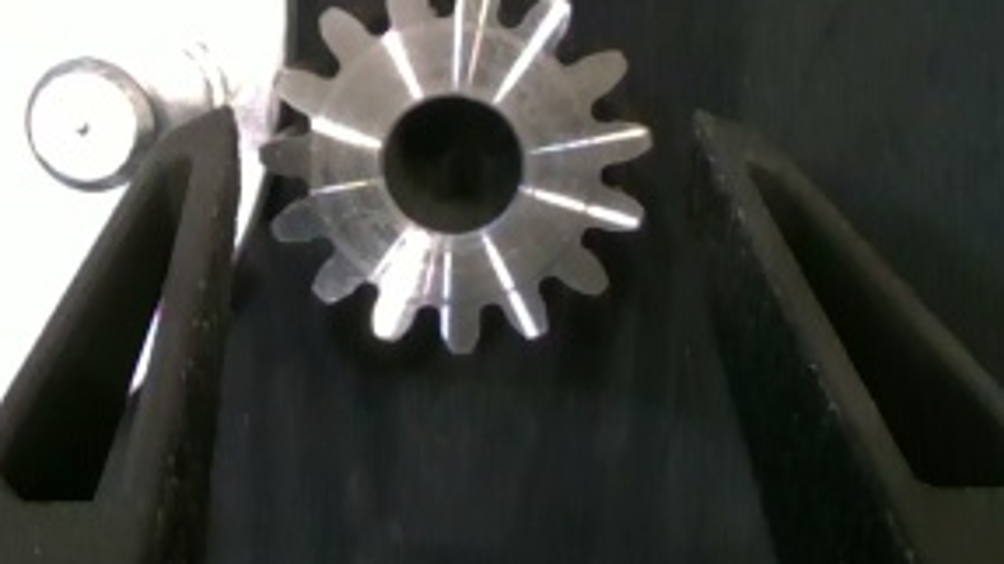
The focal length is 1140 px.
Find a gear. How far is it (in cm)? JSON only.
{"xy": [456, 222], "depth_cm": 12.4}
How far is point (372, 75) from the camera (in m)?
0.121
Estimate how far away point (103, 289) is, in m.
0.097
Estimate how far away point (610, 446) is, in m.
0.151
